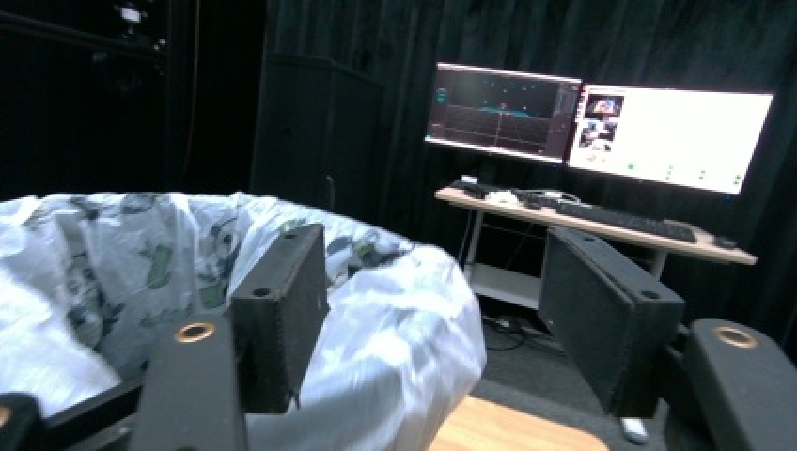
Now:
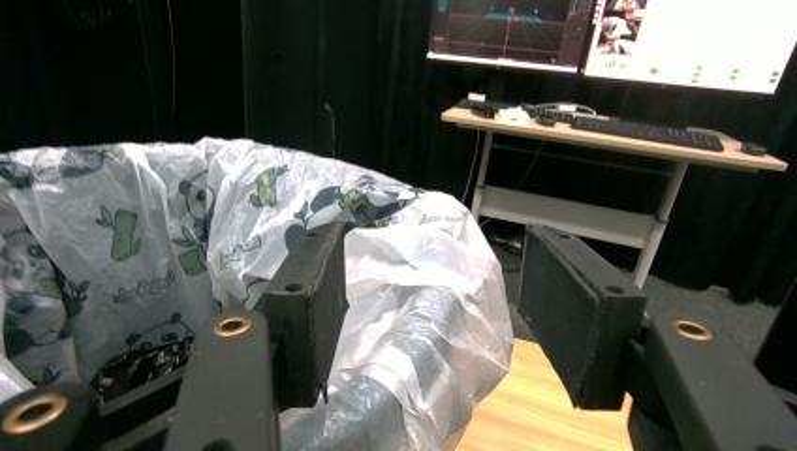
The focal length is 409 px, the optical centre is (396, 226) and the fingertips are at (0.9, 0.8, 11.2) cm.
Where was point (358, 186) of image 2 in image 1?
[366, 237]
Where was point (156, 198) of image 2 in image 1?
[190, 237]
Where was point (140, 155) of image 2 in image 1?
[183, 201]
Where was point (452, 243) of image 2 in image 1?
[440, 283]
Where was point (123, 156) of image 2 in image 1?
[168, 201]
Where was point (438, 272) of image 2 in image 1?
[429, 300]
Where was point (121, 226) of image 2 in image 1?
[158, 259]
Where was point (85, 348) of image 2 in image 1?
[109, 366]
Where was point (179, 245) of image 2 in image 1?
[202, 280]
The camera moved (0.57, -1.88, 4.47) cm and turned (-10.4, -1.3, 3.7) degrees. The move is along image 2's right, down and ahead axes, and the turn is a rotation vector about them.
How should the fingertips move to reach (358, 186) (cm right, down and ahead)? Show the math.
In image 1: (366, 237)
Lens distortion: small
Corrected for the turn = (366, 237) rotated by (10.4, 1.3, -3.7) degrees = (373, 164)
Disparity in y = 164 - 186 = -22 px
Pixels from centre = 164 - 226 = -62 px
Depth = (focal length * move down - pixels from centre * move ahead) / disparity = (409 * (-1.88) - (-62) * 4.47) / (-22) = (-768.92 - (-277.14)) / (-22) = -491.78 / (-22) = 22.4 cm
Right of the camera = (x - centre x) * depth / focal length = (358 - 396) * 22.4 / 409 = -2.1 cm
Down from the camera = (y - centre y) * depth / focal length = (186 - 226) * 22.4 / 409 = -2.2 cm
From the fingertips = (right, down, depth) - fingertips = (-2.1, -2.2, 22.4) - (0.9, 0.8, 11.2) = (-3.0, -3.0, 11.2) cm
Would closing now pinch that exact spot? no
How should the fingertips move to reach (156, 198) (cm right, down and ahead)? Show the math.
In image 1: (190, 237)
Lens distortion: small
Corrected for the turn = (190, 237) rotated by (10.4, 1.3, -3.7) degrees = (199, 176)
Disparity in x = 199 - 156 = 43 px
Pixels from centre = 199 - 396 = -197 px
Depth = (focal length * move right - pixels from centre * move ahead) / disparity = (409 * 0.57 - (-197) * 4.47) / 43 = (233.13 - (-880.59)) / 43 = 1113.72 / 43 = 25.9 cm
Right of the camera = (x - centre x) * depth / focal length = (156 - 396) * 25.9 / 409 = -15.2 cm
Down from the camera = (y - centre y) * depth / focal length = (198 - 226) * 25.9 / 409 = -1.8 cm
From the fingertips = (right, down, depth) - fingertips = (-15.2, -1.8, 25.9) - (0.9, 0.8, 11.2) = (-16.1, -2.6, 14.7) cm
Would closing now pinch that exact spot? no
